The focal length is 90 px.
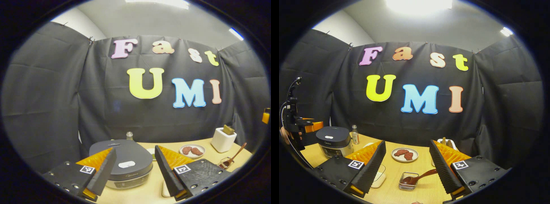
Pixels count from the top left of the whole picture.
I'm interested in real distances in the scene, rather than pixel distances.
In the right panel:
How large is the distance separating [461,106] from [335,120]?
1517 mm

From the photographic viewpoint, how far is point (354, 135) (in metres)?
0.575

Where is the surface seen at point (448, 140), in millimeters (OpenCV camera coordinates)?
(228, 286, 537)

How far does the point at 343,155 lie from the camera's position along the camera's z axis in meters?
0.296

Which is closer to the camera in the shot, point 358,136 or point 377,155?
point 377,155

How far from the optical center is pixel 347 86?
0.864 metres

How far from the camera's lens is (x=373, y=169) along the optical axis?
0.219ft

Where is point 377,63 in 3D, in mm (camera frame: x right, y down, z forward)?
(-418, -503, 904)

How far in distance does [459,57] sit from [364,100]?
4.166 ft

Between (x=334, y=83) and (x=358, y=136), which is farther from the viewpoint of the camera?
(x=334, y=83)

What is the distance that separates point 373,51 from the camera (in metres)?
0.913

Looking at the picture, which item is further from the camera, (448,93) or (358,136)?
(448,93)

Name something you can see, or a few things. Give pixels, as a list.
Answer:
- wire holder (408, 187)

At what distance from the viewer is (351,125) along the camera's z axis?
0.825 m

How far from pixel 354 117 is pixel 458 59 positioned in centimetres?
146.4

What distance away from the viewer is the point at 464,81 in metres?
0.897

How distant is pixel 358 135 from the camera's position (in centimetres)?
60.7

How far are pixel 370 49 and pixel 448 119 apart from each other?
4.338ft
